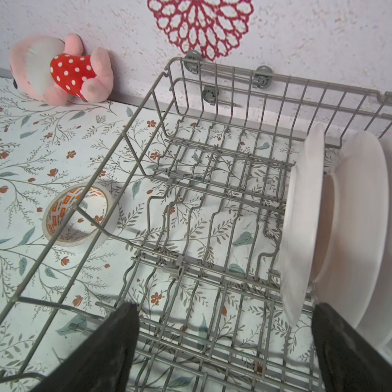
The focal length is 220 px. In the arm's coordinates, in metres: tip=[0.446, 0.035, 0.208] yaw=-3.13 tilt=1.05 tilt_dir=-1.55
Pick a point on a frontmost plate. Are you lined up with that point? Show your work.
Frontmost plate: pixel (301, 224)
Where the gripper would land if lowered straight down: (224, 334)
Error right in the picture ≈ 0.054 m
Error up in the picture ≈ 0.054 m
Picture right, in the arm's axes = (cos(yaw), sin(yaw)) = (cos(-3.13), sin(-3.13)) = (-1.000, -0.012)
Picture up, in the arm's axes = (-sin(yaw), cos(yaw)) = (0.012, -1.000)
Move = error right × picture right + error up × picture up = 0.054 × (-1.000, -0.012) + 0.054 × (0.012, -1.000) = (-0.053, -0.055) m
Target = tip + move = (0.446, 0.035) + (-0.053, -0.055) = (0.393, -0.020) m
Length of the move = √((-0.053)² + (-0.055)²) = 0.076 m
Lined up (within 0.02 m)? 0.076 ≥ 0.02, so no
